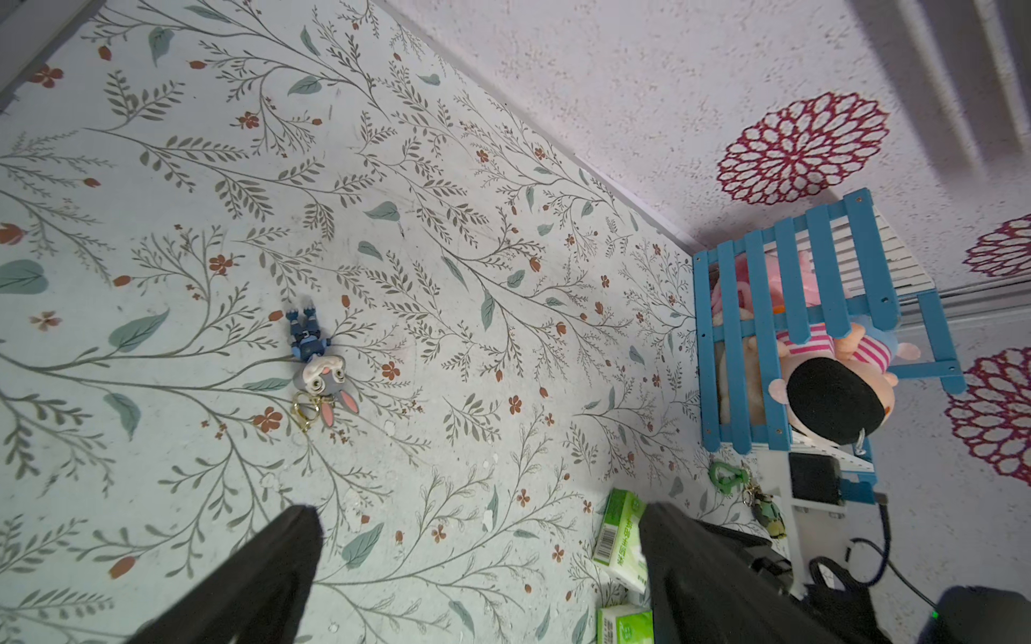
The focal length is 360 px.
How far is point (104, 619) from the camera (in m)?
0.18
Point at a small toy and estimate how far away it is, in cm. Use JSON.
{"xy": [320, 379], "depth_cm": 24.5}
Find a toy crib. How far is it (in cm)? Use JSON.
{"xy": [864, 262], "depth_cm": 42.0}
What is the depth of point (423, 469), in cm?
29.5
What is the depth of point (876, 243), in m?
0.41
